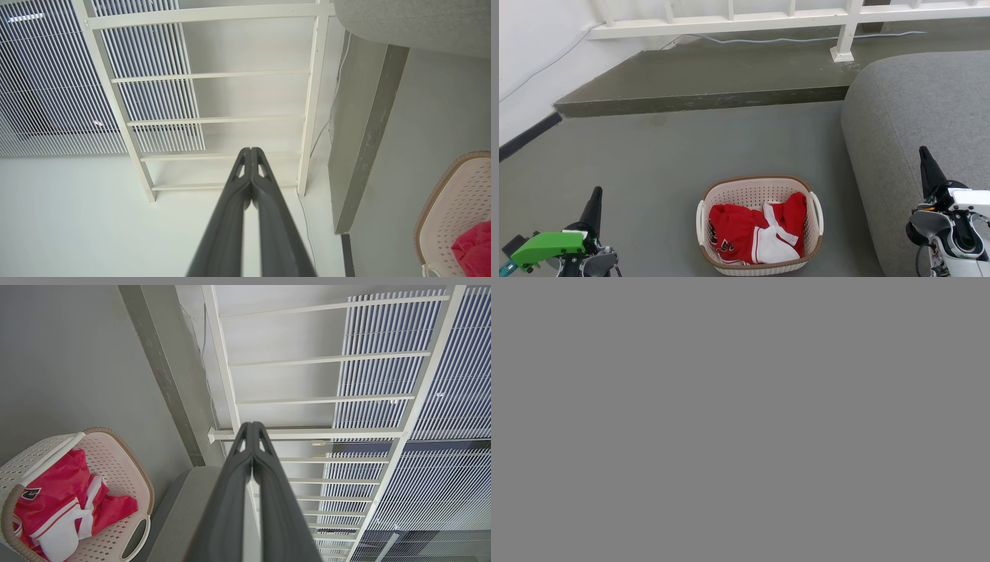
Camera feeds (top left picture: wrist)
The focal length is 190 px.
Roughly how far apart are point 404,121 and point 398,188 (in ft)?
0.758

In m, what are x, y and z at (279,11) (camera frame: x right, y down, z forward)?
(0.120, -0.433, 0.639)

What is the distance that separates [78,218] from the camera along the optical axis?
105.1 cm

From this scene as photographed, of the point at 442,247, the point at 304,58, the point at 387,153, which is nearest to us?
the point at 442,247

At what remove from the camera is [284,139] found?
1.126 metres

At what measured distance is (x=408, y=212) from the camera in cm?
58.7

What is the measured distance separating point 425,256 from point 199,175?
0.962 metres

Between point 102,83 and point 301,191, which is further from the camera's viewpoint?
point 301,191

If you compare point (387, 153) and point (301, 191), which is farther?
point (301, 191)

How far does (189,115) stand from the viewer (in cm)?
86.1

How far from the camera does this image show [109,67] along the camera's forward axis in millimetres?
742

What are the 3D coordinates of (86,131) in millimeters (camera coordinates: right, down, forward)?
(-955, -33, 1087)

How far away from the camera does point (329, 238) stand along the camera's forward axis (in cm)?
97.9

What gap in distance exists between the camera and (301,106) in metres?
1.047

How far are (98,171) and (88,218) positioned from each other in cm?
27.3

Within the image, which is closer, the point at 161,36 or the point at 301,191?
the point at 161,36

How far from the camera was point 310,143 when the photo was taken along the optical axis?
876 millimetres

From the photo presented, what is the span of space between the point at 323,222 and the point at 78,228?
1.388 meters

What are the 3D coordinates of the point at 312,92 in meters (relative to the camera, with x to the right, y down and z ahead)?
(0.273, -0.182, 0.759)

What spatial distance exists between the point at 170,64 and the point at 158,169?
0.631 m

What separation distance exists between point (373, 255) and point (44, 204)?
181.3 cm

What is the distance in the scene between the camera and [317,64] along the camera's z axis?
0.708 metres

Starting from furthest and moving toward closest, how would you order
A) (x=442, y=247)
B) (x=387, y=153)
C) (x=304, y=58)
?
(x=304, y=58) → (x=387, y=153) → (x=442, y=247)
